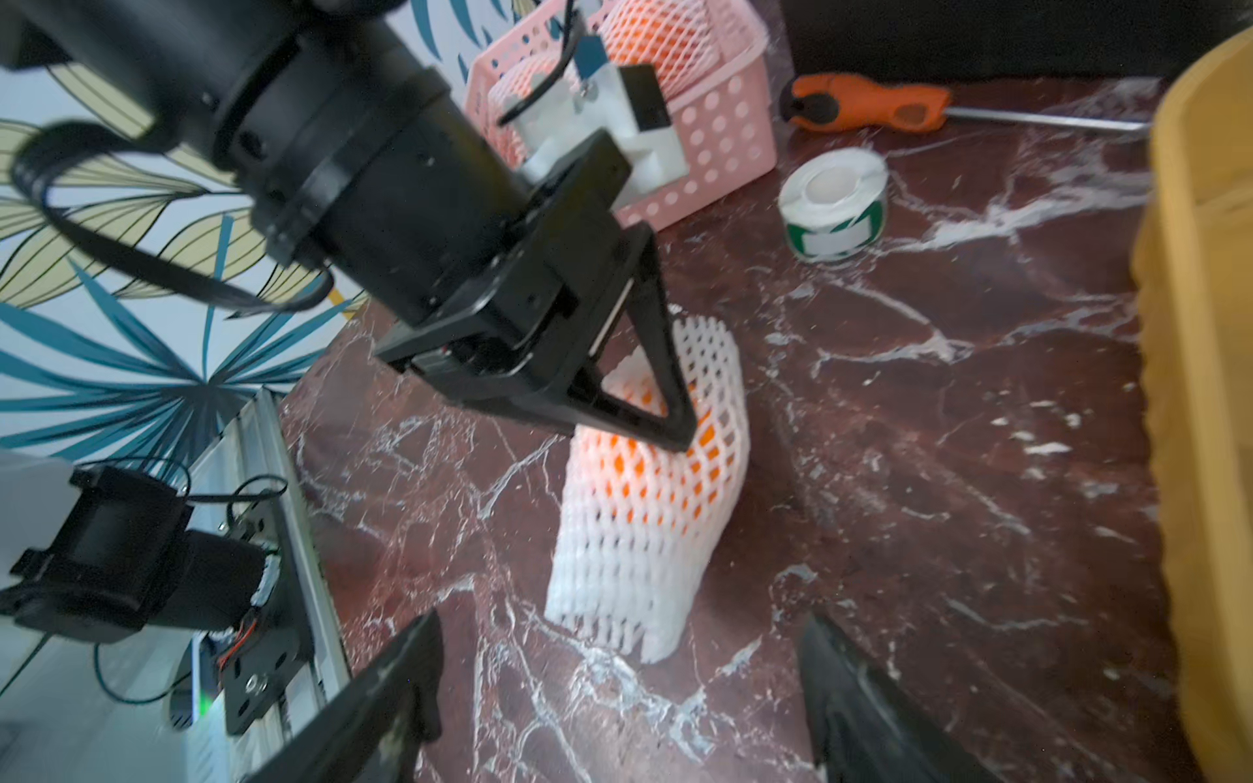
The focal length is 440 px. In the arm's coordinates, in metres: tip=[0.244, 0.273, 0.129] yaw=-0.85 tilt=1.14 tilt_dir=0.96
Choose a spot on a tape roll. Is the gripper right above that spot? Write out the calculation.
Tape roll: at (833, 199)
Going straight down, the gripper lands at: (746, 678)
Offset right in the image ≈ 0.088 m
Offset up in the image ≈ 0.206 m
Image right, in the arm's axes = (cos(yaw), sin(yaw)) = (cos(-0.85), sin(-0.85)) = (0.660, -0.751)
Image up, in the arm's axes = (-sin(yaw), cos(yaw)) = (0.751, 0.660)
Move = offset right × image right + offset up × image up = 0.088 × (0.660, -0.751) + 0.206 × (0.751, 0.660) = (0.213, 0.070) m
Target = tip + move = (0.244, 0.273) + (0.213, 0.070) = (0.457, 0.343) m
Distance to move = √(0.213² + 0.070²) = 0.224 m
Lined up (within 0.02 m)? 0.224 ≥ 0.02, so no
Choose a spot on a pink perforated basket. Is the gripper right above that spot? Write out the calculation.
Pink perforated basket: at (720, 112)
Going straight down, the gripper lands at: (746, 678)
Offset right in the image ≈ 0.044 m (measured parallel to the ground, though from here the point appears left of the landing spot)
Offset up in the image ≈ 0.266 m
Image right, in the arm's axes = (cos(yaw), sin(yaw)) = (cos(-0.85), sin(-0.85)) = (0.660, -0.751)
Image up, in the arm's axes = (-sin(yaw), cos(yaw)) = (0.751, 0.660)
Move = offset right × image right + offset up × image up = 0.044 × (0.660, -0.751) + 0.266 × (0.751, 0.660) = (0.229, 0.143) m
Target = tip + move = (0.244, 0.273) + (0.229, 0.143) = (0.473, 0.416) m
Distance to move = √(0.229² + 0.143²) = 0.270 m
Lined up (within 0.02 m)? 0.270 ≥ 0.02, so no
